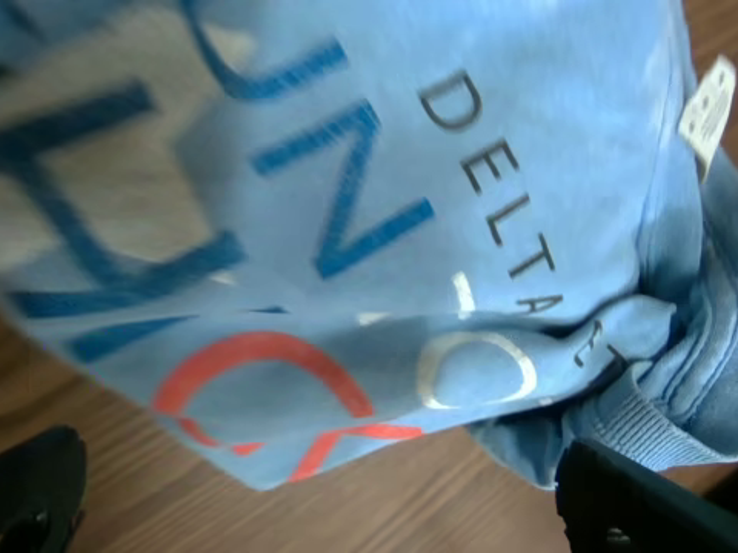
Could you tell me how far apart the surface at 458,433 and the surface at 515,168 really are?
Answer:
It comes to 15.4 cm.
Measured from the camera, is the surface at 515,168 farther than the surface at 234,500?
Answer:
no
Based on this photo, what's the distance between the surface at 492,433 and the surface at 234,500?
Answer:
Roughly 11.0 cm.
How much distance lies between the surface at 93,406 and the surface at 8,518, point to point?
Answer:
My estimate is 10.4 cm.
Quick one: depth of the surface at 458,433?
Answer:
I'd say 25.0 cm.
